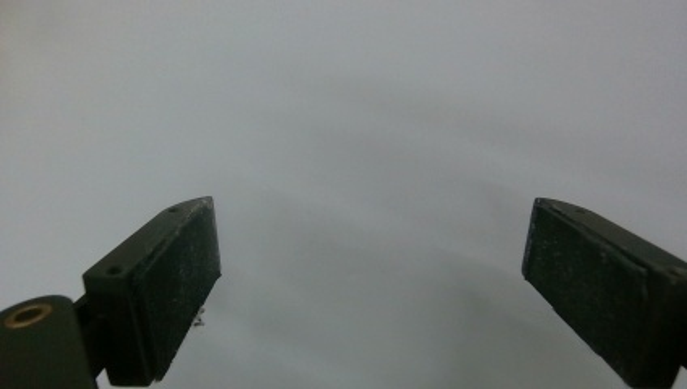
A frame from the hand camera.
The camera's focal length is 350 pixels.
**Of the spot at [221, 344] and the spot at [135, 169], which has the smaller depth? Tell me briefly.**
It's the spot at [221, 344].

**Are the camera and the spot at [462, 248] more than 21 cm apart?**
nope

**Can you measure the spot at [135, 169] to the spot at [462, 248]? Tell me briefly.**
Roughly 12.6 cm in a straight line.

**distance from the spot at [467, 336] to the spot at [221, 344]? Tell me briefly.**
Approximately 7.6 cm.

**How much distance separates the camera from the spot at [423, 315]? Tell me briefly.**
I'd say 11.0 cm.

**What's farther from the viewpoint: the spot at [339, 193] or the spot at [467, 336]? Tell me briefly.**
That would be the spot at [339, 193].

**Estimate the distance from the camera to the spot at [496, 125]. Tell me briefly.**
It's 13.8 cm away.

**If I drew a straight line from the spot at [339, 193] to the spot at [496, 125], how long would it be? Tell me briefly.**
That's roughly 6.8 cm.

